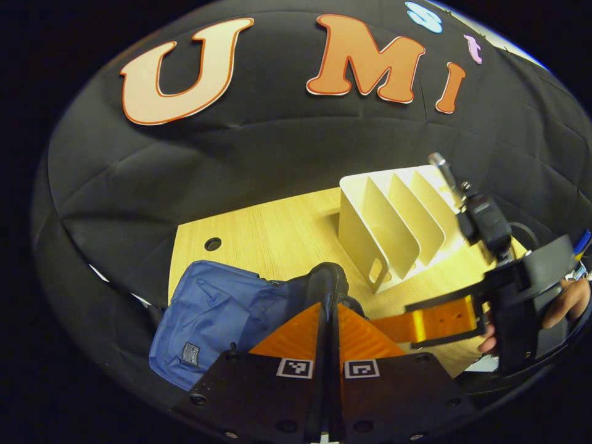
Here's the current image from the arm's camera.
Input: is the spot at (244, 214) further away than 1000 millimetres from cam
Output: no
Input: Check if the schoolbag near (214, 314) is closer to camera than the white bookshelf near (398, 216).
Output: yes
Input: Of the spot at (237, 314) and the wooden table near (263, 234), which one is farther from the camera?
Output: wooden table near (263, 234)
